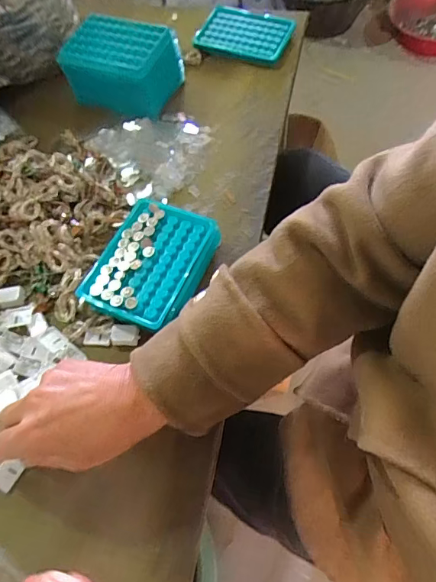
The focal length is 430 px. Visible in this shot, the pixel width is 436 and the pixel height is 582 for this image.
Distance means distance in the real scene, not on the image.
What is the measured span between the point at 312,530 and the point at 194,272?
0.310 m

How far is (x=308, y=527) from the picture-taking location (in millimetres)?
470

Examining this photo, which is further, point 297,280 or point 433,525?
point 297,280

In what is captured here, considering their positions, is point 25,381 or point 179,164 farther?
point 179,164

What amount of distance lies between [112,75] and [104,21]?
8.2cm

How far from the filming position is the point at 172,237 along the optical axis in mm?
440

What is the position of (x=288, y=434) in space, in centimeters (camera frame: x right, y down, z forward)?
(7.9, 16.2, 48.0)

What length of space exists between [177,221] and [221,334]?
0.193 metres

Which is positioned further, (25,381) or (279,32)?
(279,32)

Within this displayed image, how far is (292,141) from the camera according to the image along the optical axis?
116.5cm

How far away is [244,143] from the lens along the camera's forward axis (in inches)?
21.61

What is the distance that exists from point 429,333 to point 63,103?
610 millimetres

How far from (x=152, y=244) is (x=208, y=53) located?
1.145ft

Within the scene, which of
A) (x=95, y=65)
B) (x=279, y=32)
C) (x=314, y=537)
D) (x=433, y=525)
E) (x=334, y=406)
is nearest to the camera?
(x=433, y=525)

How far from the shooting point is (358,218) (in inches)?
10.82

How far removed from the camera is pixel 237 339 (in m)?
0.294

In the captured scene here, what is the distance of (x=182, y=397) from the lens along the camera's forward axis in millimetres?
302

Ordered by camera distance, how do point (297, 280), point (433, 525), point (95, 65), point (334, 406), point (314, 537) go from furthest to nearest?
point (95, 65) → point (314, 537) → point (334, 406) → point (297, 280) → point (433, 525)

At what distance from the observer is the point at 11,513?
359 mm

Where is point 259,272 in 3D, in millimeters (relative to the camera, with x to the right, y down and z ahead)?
(31, -14, 311)

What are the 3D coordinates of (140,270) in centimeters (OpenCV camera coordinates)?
(-7.8, -2.0, 42.6)

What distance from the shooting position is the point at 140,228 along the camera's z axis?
44.3 cm

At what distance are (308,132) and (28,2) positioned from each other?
0.795m
